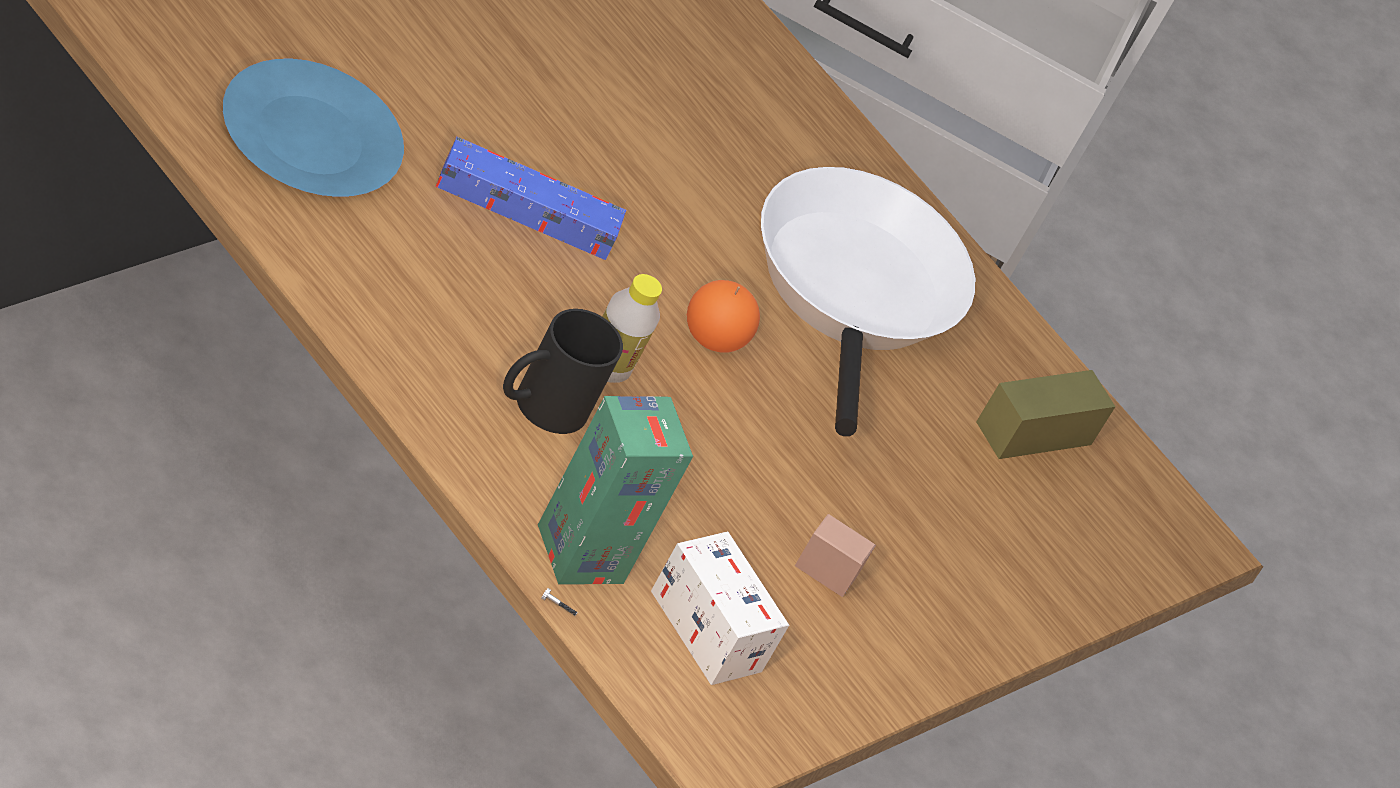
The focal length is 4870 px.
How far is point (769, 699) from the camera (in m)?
4.638
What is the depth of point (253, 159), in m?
4.854
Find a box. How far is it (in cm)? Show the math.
Position in the image: (531, 198)
Edge pixels: (445, 161), (617, 235)
Span in the image = sqrt((617 - 445)^2 + (235 - 161)^2) = 187 px
True span: about 19.0 cm
Distance from the camera = focal length * true span / span in the image = 4870 * 19.0 / 187 = 494.8 cm
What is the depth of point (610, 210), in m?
4.962
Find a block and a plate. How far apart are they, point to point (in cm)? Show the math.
Block: at (1045, 414), depth: about 495.5 cm
Plate: at (313, 127), depth: about 493.3 cm
Difference in the image plane: about 79.8 cm
Depth difference = 495.5 - 493.3 = 2.2 cm
Distance = sqrt(difference in the image plane^2 + depth difference^2) = sqrt(79.8^2 + 2.2^2) = 79.8 cm
